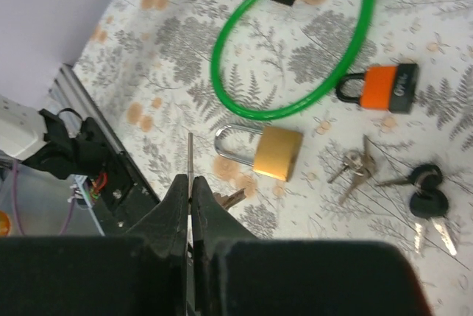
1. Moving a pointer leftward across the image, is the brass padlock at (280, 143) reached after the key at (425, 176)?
Yes.
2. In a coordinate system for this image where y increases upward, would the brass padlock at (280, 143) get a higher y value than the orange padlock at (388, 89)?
No.
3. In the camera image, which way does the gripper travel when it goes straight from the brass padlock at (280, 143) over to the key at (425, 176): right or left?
Right.
